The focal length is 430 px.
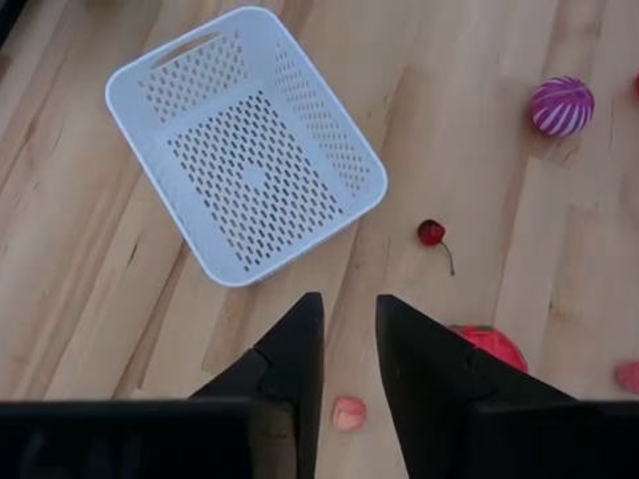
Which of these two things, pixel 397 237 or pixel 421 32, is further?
pixel 421 32

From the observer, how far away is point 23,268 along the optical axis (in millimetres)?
365

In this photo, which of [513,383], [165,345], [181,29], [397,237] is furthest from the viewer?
[181,29]

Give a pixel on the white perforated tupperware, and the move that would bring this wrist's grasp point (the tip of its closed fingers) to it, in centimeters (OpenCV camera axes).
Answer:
(248, 140), offset (-7.4, -11.3, 29.2)

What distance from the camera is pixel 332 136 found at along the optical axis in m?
0.36

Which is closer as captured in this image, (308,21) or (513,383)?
(513,383)

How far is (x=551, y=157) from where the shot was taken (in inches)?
16.52

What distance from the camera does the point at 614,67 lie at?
44.7 cm

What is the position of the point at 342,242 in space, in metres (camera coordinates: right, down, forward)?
(0.021, 0.003, 0.388)

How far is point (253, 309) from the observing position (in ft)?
1.21

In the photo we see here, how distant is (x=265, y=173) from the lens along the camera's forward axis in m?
0.40

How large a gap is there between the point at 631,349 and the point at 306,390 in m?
0.43

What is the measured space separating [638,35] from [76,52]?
0.58 meters

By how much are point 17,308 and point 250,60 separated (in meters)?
0.29

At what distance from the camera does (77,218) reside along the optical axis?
37.8 cm

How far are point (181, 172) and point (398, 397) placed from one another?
0.35 meters

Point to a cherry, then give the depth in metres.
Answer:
[430,233], 0.381 metres

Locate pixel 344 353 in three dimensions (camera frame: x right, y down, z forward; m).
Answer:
(0.021, 0.097, 0.366)

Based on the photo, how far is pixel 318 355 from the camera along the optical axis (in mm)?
82
